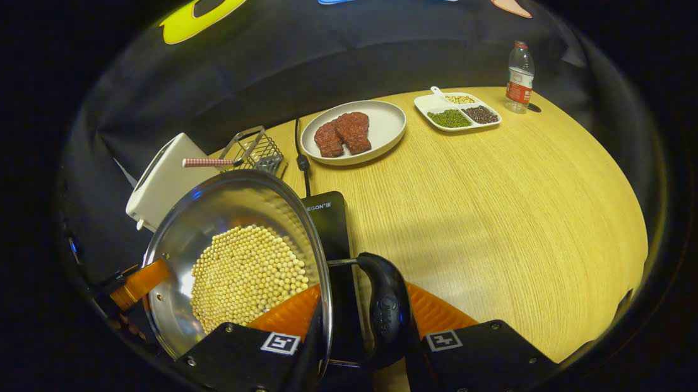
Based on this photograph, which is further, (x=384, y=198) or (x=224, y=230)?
(x=384, y=198)

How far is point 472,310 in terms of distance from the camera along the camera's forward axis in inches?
5.80

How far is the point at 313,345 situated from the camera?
2.54 inches

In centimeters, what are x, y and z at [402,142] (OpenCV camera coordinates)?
(9.4, -10.8, 33.5)

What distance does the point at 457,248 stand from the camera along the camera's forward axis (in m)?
0.198

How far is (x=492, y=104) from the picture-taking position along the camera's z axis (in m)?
0.350

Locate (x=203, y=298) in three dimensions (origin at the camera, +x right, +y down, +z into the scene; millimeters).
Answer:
(-179, 138, 166)

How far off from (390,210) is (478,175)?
5.72 inches

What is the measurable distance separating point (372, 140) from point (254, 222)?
0.824 feet

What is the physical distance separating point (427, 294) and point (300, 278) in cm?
11.0

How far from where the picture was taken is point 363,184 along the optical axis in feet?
0.980

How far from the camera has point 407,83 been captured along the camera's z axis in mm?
437

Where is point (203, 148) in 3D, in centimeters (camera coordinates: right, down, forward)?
(-46.6, -17.5, 50.8)

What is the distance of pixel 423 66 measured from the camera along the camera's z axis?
15.27 inches

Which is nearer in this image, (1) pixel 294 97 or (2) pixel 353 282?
(2) pixel 353 282

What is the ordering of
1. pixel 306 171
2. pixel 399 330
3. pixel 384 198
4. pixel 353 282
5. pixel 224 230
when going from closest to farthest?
pixel 399 330, pixel 353 282, pixel 224 230, pixel 384 198, pixel 306 171

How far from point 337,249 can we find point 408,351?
128 millimetres

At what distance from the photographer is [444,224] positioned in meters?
0.223

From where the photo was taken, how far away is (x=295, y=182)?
0.335 m

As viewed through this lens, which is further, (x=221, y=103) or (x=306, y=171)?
(x=221, y=103)

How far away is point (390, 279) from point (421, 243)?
12.5 cm

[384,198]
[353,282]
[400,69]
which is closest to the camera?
[353,282]

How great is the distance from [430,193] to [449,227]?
6.2cm
